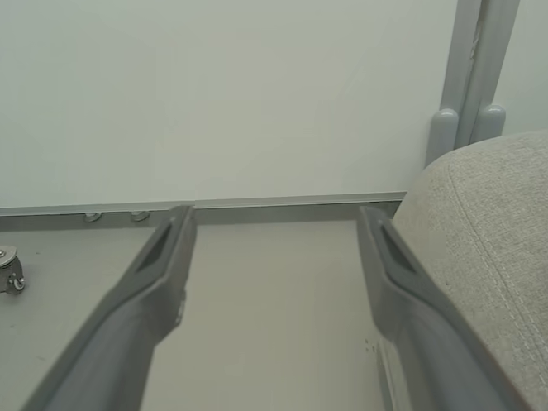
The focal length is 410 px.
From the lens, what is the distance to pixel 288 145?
2.100 feet

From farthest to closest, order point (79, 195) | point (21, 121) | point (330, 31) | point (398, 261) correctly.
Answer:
point (79, 195), point (21, 121), point (330, 31), point (398, 261)

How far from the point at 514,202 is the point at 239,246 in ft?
1.63

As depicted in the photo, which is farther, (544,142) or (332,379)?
(332,379)

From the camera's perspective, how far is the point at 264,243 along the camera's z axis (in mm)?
725

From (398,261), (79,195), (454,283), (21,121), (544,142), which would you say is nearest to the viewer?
(398,261)

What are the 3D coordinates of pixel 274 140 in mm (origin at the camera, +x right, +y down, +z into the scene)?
(0, -102, 636)

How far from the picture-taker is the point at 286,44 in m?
0.54

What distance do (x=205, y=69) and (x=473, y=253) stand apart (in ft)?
1.40

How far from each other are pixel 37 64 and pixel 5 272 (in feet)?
1.13

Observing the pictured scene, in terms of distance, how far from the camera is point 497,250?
0.27 metres

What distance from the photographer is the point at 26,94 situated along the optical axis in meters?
0.59

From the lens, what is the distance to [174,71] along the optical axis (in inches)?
22.25

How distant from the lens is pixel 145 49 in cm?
54.5

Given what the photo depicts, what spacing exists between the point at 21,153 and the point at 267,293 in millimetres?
468

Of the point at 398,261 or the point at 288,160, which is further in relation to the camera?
the point at 288,160

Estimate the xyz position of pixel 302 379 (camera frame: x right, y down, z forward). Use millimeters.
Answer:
(37, 224, 535)

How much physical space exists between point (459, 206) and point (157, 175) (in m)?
0.50

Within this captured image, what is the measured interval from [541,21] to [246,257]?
0.55 meters

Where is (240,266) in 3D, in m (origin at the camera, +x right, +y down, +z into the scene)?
(-0.055, 0.102, 0.687)

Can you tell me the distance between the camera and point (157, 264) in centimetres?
9.2

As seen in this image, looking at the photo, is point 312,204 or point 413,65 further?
point 312,204

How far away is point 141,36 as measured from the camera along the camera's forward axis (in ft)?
1.75
